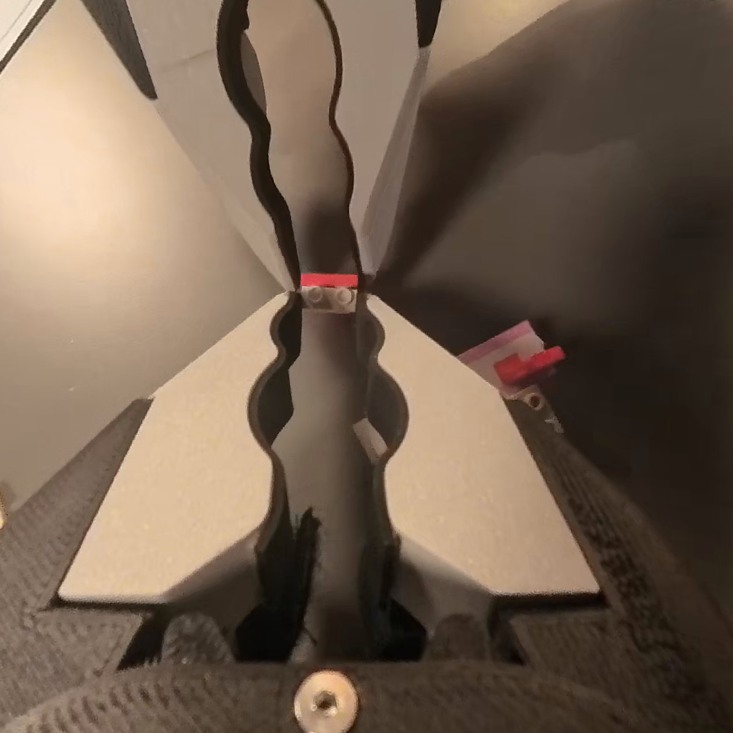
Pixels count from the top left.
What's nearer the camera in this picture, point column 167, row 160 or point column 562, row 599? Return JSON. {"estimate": "point column 562, row 599"}
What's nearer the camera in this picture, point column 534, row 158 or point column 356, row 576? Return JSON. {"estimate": "point column 356, row 576"}
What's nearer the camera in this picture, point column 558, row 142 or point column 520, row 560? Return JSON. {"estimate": "point column 520, row 560"}
